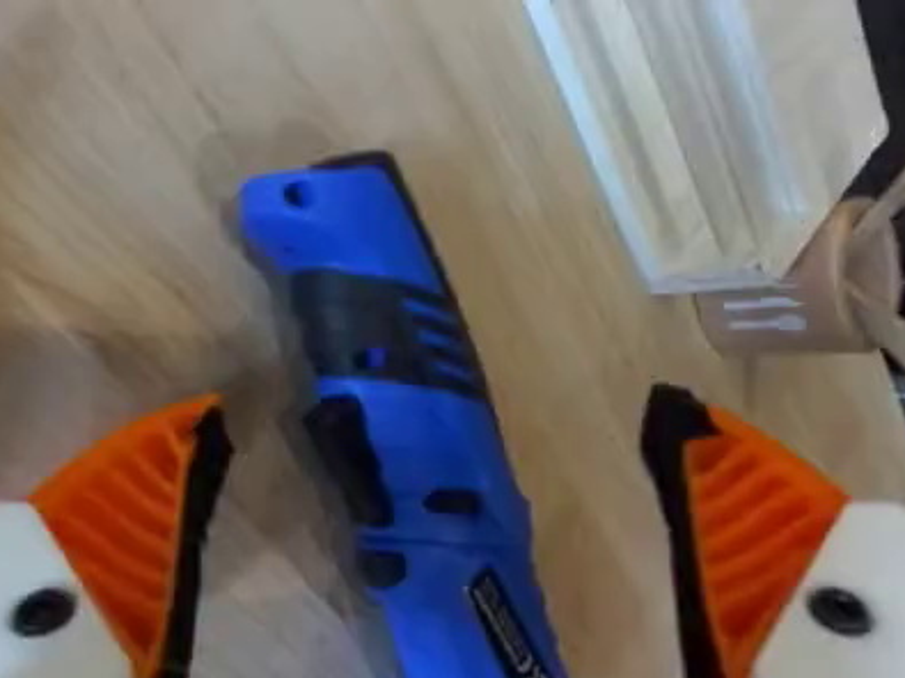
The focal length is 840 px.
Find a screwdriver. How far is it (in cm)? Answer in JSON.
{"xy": [402, 484], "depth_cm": 20.3}
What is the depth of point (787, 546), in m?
0.135
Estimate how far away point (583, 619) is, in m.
0.300
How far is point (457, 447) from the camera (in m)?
0.204
